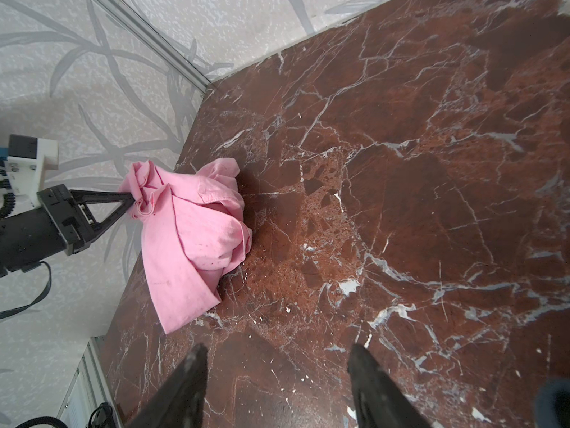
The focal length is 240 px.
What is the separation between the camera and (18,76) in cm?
47.0

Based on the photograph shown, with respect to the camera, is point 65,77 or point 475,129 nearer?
point 475,129

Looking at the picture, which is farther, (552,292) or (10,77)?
(10,77)

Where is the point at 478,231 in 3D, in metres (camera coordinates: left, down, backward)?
(-0.154, 0.014, -0.201)

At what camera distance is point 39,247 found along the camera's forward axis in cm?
27.3

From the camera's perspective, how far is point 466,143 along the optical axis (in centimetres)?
22.8

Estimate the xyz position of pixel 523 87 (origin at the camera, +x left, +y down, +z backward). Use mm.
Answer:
(-202, -100, -216)

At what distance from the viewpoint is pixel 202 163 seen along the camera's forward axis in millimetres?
542

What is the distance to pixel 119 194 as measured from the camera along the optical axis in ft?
1.15

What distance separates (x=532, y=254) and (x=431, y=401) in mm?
122

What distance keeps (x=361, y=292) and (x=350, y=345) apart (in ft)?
0.15

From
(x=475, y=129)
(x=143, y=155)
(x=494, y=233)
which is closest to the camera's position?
(x=494, y=233)

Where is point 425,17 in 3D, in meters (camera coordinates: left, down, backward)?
(-0.168, -0.220, -0.301)

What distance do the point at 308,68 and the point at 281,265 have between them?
1.026 feet

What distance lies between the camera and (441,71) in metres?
0.27

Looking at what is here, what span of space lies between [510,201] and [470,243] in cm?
4.1

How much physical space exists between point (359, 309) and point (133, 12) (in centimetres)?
76.9

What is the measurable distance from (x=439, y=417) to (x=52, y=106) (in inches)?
31.07

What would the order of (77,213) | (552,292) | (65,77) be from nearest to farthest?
(552,292) → (77,213) → (65,77)

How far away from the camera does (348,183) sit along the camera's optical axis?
0.29 meters

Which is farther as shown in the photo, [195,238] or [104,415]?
[104,415]

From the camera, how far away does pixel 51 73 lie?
1.652 ft

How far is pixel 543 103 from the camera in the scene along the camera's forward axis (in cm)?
20.4
